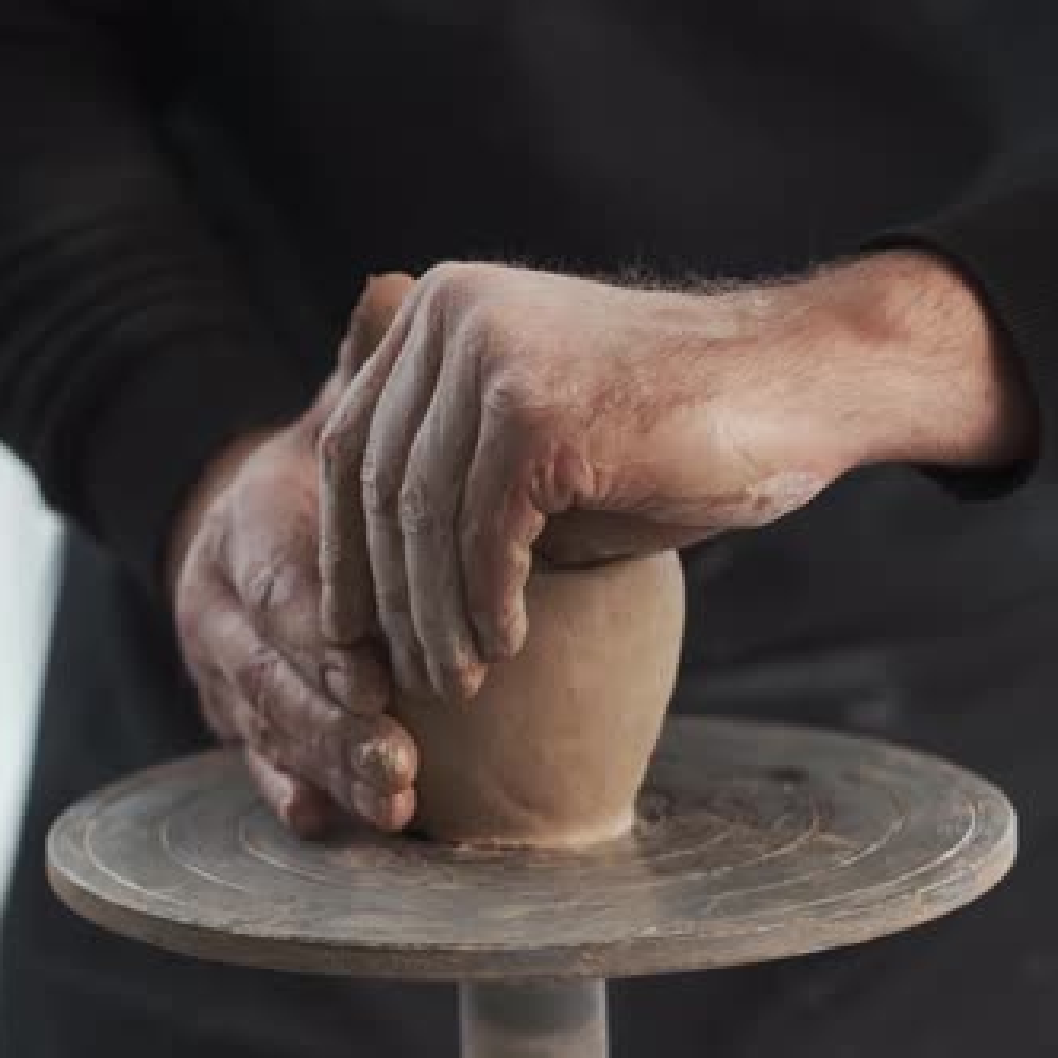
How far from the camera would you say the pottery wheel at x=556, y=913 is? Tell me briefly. Looks like 1.24 meters.
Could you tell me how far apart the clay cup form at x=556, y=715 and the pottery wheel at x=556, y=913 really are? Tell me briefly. Somewhere around 0.14 meters.
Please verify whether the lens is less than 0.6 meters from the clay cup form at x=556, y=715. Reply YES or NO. NO
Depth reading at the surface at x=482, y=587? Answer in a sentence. The depth is 1.26 meters.
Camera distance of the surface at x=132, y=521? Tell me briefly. 1.57 meters.
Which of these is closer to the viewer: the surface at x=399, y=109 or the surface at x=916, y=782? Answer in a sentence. The surface at x=916, y=782 is closest.
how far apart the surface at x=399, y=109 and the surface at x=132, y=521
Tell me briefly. Looks like 0.18 meters.
